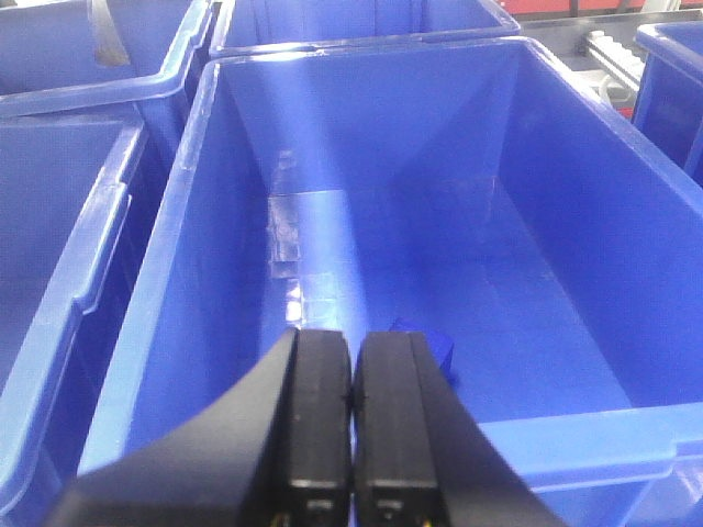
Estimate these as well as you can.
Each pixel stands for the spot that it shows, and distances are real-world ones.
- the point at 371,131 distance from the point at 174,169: 11.1 inches
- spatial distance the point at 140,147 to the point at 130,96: 1.9 inches
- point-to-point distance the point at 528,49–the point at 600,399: 13.6 inches
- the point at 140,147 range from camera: 17.9 inches
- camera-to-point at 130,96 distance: 18.4 inches
